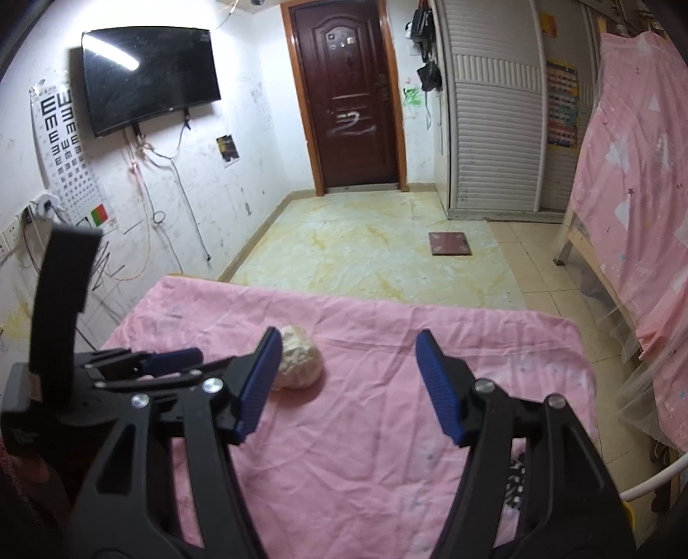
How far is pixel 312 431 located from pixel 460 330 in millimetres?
150

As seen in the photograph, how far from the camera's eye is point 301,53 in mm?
1793

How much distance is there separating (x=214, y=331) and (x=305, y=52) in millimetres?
2583

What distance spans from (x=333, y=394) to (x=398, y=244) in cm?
160.5

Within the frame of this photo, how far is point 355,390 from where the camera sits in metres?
0.196

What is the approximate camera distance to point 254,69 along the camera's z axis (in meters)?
1.719

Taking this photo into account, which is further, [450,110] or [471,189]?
[471,189]

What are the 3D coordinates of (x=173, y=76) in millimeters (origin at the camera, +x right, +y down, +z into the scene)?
(-926, -1034, 878)

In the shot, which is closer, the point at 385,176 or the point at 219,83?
the point at 219,83

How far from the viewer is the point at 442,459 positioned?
0.459ft

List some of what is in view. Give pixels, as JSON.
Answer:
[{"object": "pink-draped bed", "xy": [636, 171]}]

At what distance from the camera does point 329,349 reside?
0.756 ft

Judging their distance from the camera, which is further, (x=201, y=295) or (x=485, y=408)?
(x=201, y=295)

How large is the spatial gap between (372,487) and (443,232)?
1.810 metres

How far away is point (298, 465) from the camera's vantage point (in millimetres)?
151

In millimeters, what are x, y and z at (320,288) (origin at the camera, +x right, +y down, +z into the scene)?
(-155, 96, 1490)

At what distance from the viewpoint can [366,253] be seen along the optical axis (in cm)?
170.7

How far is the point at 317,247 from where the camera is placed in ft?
6.054
